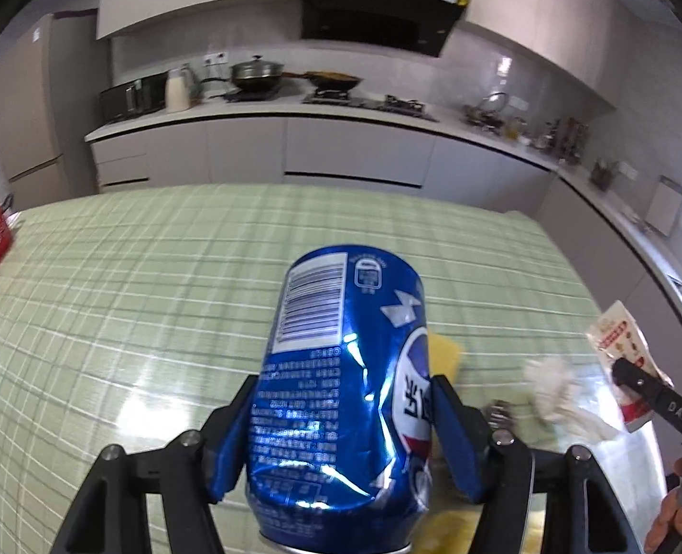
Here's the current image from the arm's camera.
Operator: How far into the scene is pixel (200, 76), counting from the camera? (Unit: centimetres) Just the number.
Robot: 149.3
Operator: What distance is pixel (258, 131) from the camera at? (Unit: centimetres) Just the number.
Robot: 135.3
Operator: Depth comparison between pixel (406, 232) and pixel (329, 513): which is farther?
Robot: pixel (406, 232)
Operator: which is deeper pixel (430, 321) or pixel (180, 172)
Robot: pixel (180, 172)
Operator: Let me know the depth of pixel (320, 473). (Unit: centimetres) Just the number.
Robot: 6.4
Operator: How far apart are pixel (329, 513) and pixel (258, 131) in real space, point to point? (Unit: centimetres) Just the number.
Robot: 159.5
